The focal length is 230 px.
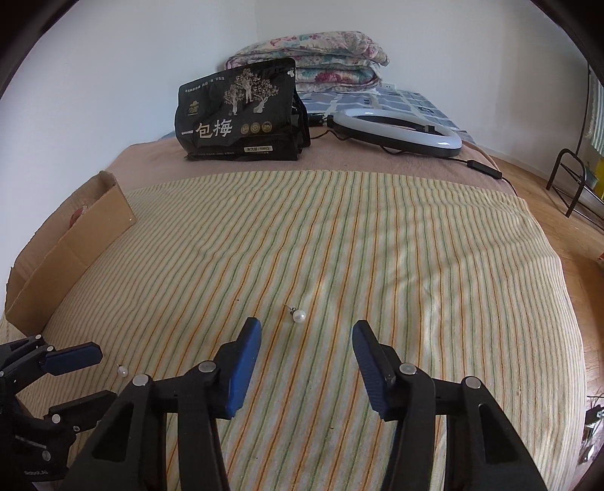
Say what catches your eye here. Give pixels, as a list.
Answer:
- ring light [396, 130]

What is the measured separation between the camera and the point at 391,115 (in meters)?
0.431

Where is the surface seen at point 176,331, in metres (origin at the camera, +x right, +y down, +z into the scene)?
(-0.093, 0.050, 0.146)

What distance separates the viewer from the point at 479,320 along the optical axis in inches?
5.11

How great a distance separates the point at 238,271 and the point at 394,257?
12.2 centimetres

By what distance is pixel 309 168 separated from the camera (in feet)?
0.947

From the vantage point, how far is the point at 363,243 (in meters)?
0.185

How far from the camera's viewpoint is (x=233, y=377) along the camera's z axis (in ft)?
0.217

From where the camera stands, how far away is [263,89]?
10.19 inches

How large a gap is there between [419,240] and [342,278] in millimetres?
79

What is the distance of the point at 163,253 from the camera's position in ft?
0.659

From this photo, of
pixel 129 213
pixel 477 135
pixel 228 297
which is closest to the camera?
pixel 228 297

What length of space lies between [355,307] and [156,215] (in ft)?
0.849

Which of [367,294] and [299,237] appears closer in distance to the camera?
[367,294]

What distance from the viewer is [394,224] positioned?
0.195 metres

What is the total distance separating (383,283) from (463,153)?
1.178ft

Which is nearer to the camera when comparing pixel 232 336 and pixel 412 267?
pixel 232 336

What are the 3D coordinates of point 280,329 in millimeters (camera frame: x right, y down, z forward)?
(-15, 43, 144)
